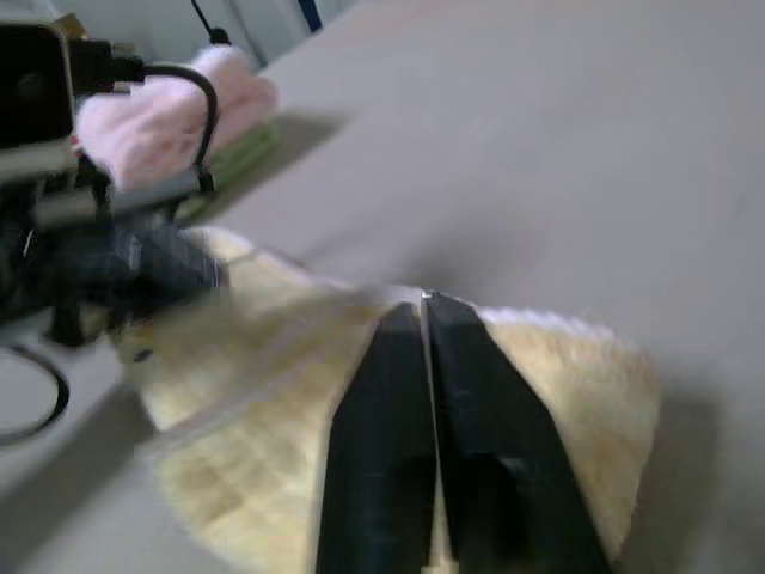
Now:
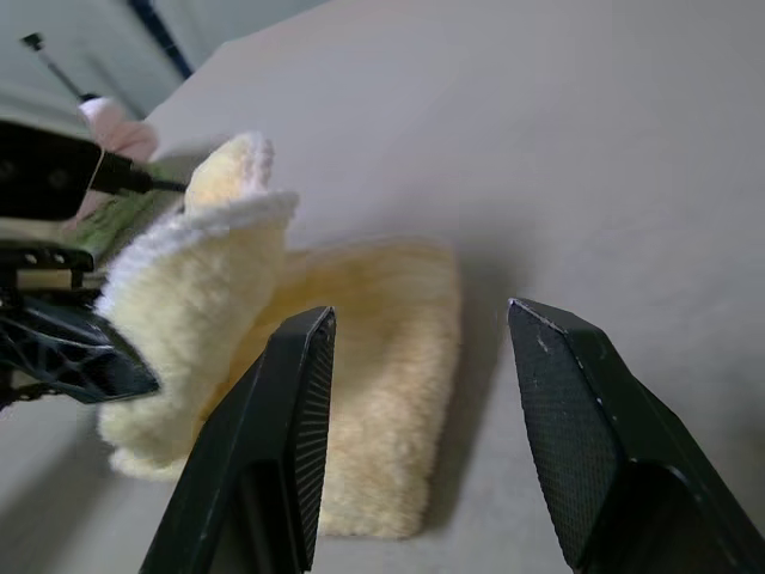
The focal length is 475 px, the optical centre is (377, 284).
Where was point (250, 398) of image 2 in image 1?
on the gripper
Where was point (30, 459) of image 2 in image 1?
[73, 433]
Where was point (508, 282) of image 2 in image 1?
[715, 440]
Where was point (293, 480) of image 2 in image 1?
on the gripper
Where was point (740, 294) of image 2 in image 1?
out of view
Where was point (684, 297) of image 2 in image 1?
out of view
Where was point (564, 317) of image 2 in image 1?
on the gripper
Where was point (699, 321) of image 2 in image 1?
out of view
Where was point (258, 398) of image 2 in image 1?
on the gripper
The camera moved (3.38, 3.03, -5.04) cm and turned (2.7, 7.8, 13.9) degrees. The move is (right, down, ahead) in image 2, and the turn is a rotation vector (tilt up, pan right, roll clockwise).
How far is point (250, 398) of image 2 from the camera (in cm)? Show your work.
Match in image 1: it moves with the camera, so can't triangulate
Depth by eye ≈ 6.7 cm
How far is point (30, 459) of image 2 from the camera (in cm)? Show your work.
Match in image 1: (73, 433)
Lens distortion: small
Without the rotation = (73, 433) rotated by (-2.7, -7.8, -13.9) degrees = (21, 560)
Disparity in y = 560 - 459 = 101 px
Pixels from centre = 560 - 284 = 276 px
Depth = (focal length × move down - pixels from centre × move ahead) / disparity = (475 × 3.03 - 276 × (-5.04)) / 101 = (1439.25 - (-1391.04)) / 101 = 2830.29 / 101 = 28.0 cm
